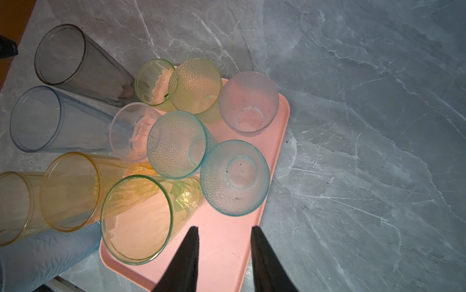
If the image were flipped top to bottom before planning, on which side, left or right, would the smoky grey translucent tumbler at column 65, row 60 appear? Left
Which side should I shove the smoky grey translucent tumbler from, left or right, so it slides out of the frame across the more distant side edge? Left
